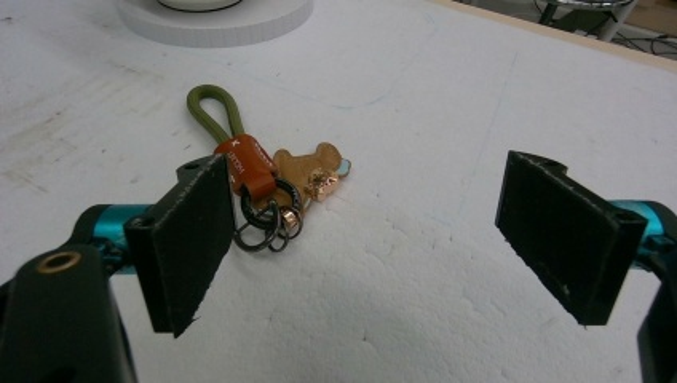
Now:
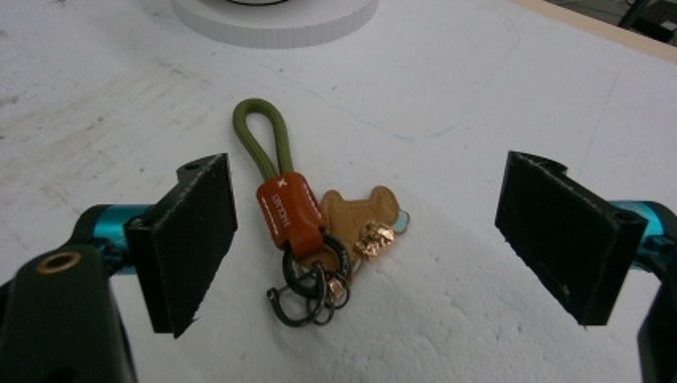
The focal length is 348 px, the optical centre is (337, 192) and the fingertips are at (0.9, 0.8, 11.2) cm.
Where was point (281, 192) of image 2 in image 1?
[235, 149]
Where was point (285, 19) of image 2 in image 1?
[229, 21]
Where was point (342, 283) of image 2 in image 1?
[295, 214]
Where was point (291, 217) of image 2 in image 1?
[245, 166]
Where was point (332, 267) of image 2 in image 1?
[285, 203]
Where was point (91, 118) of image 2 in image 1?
[49, 113]
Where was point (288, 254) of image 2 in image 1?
[245, 198]
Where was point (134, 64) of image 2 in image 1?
[88, 67]
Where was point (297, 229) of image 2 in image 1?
[252, 175]
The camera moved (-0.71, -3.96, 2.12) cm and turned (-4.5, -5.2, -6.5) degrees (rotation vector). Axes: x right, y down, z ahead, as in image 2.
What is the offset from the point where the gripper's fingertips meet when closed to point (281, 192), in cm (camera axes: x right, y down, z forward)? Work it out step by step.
In image 1: (235, 149)
Lens distortion: small
Corrected for the turn = (235, 149) rotated by (4.5, 5.2, 6.5) degrees = (274, 113)
Parallax in y = 113 - 192 = -79 px
Pixels from centre = 113 - 192 = -79 px
Depth = (focal length · move down - pixels from centre · move ahead) / parallax = (348 · (-3.96) - (-79) · 2.12) / (-79) = (-1378.08 - (-167.48)) / (-79) = -1210.6 / (-79) = 15.3 cm
Right of the camera = (x - centre x) · depth / focal length = (281 - 337) · 15.3 / 348 = -2.5 cm
Down from the camera = (y - centre y) · depth / focal length = (192 - 192) · 15.3 / 348 = 0.0 cm
Offset = (right, down, depth) - fingertips = (-2.5, 0.0, 15.3) - (0.9, 0.8, 11.2) = (-3.4, -0.8, 4.1) cm
Between the fingers? no
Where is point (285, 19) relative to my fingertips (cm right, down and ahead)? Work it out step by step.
In image 1: (229, 21)
Lens distortion: small
Corrected for the turn = (229, 21) rotated by (4.5, 5.2, 6.5) degrees = (281, -20)
Parallax in y = -20 - 19 = -39 px
Pixels from centre = -20 - 192 = -212 px
Depth = (focal length · move down - pixels from centre · move ahead) / parallax = (348 · (-3.96) - (-212) · 2.12) / (-39) = (-1378.08 - (-449.44)) / (-39) = -928.64 / (-39) = 23.8 cm
Right of the camera = (x - centre x) · depth / focal length = (285 - 337) · 23.8 / 348 = -3.6 cm
Down from the camera = (y - centre y) · depth / focal length = (19 - 192) · 23.8 / 348 = -11.8 cm
Offset = (right, down, depth) - fingertips = (-3.6, -11.8, 23.8) - (0.9, 0.8, 11.2) = (-4.5, -12.6, 12.6) cm
Between the fingers? no
